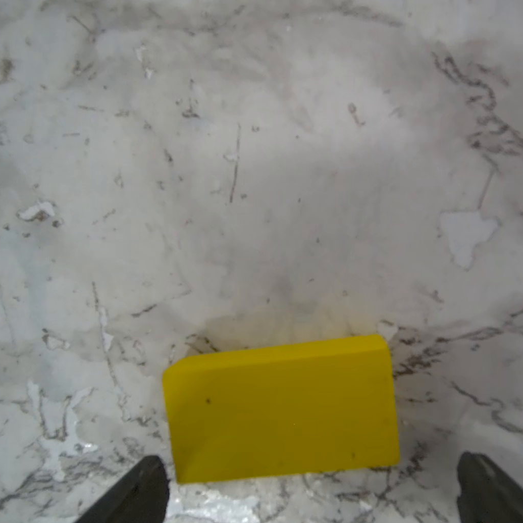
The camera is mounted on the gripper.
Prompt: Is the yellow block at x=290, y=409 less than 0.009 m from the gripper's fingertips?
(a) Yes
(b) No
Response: b

